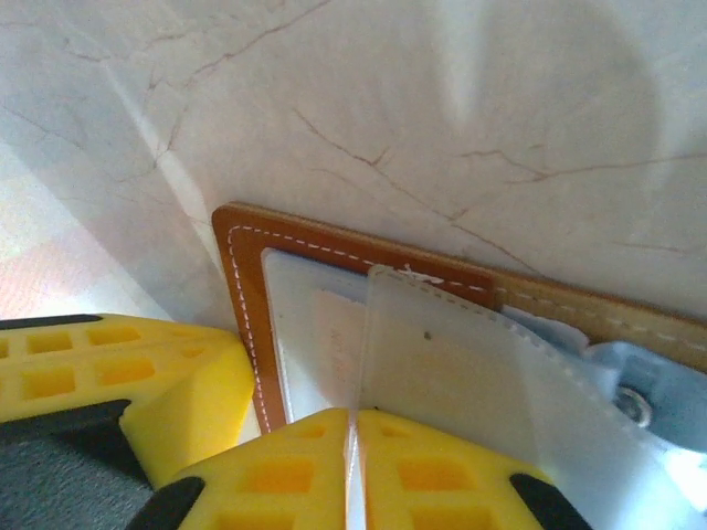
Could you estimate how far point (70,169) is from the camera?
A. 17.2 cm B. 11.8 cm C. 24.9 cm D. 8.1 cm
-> B. 11.8 cm
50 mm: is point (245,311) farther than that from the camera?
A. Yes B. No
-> A. Yes
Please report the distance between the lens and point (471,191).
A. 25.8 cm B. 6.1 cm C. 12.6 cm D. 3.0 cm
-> B. 6.1 cm
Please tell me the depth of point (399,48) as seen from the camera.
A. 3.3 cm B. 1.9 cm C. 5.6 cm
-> C. 5.6 cm
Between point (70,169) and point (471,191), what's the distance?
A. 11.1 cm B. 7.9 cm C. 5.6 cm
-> A. 11.1 cm
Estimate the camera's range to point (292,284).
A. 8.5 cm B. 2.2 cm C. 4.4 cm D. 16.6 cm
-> A. 8.5 cm
